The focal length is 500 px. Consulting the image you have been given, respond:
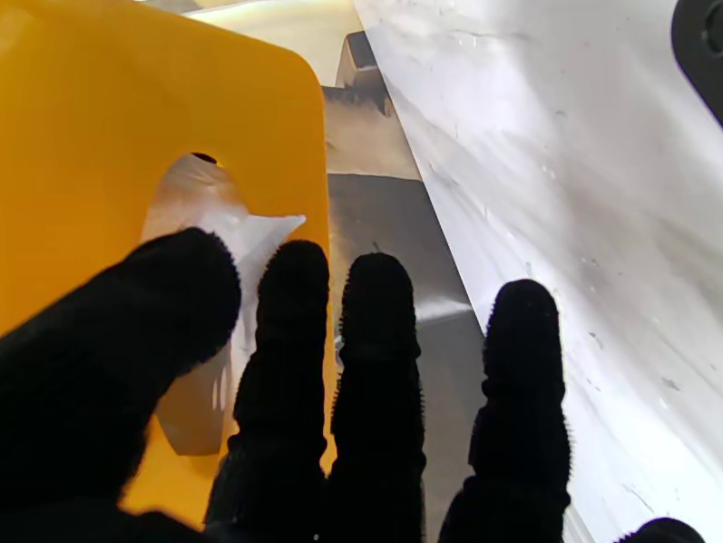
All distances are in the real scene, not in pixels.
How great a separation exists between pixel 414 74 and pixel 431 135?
0.224ft

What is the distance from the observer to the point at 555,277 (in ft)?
0.993

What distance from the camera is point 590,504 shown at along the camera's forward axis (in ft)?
1.137

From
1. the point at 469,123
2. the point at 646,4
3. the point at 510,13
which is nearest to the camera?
the point at 646,4

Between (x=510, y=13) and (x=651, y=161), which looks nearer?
(x=651, y=161)

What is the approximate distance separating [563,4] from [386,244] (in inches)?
17.14

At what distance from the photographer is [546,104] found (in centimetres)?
25.5

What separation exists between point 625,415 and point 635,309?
7.2cm

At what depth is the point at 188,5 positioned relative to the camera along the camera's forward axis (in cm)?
90.7

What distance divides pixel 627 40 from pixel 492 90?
0.496ft

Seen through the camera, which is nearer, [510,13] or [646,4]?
[646,4]

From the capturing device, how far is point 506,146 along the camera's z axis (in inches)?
12.87

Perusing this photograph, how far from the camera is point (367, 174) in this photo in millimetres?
702

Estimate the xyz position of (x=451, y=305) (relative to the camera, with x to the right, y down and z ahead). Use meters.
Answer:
(0.108, 0.041, 0.593)

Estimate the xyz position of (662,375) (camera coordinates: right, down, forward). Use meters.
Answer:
(0.130, 0.045, 0.211)

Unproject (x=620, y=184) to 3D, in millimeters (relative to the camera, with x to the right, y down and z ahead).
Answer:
(107, -36, 207)

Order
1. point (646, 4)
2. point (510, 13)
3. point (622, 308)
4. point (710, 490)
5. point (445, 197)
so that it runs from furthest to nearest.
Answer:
point (445, 197)
point (510, 13)
point (622, 308)
point (710, 490)
point (646, 4)

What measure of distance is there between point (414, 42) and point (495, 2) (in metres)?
0.241

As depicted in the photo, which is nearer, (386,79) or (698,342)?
(698,342)

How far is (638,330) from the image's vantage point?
0.223 metres

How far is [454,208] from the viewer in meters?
0.535

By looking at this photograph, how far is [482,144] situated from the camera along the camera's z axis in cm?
37.9

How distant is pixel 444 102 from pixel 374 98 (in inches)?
13.65
